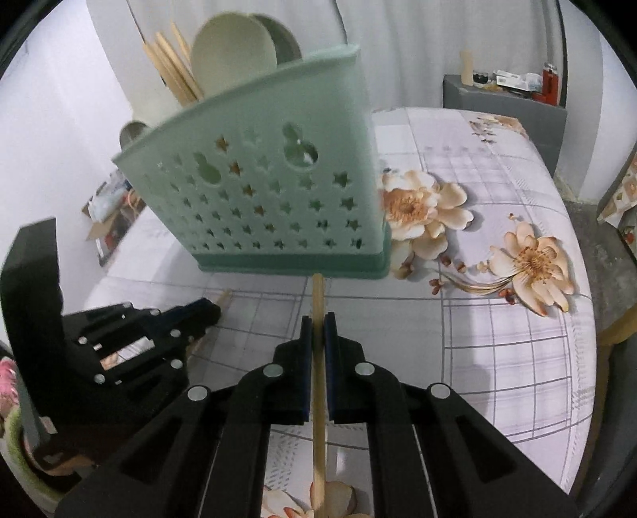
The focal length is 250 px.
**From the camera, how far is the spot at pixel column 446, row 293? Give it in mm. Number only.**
149

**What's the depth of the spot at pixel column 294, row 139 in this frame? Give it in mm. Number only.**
100

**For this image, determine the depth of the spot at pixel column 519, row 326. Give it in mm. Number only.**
115

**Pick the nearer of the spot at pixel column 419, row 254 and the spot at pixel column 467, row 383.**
spot at pixel column 467, row 383

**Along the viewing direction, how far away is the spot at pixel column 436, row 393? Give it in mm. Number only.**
64

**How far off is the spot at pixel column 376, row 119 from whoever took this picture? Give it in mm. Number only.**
342

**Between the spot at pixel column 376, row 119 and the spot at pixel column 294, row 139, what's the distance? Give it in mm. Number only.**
319

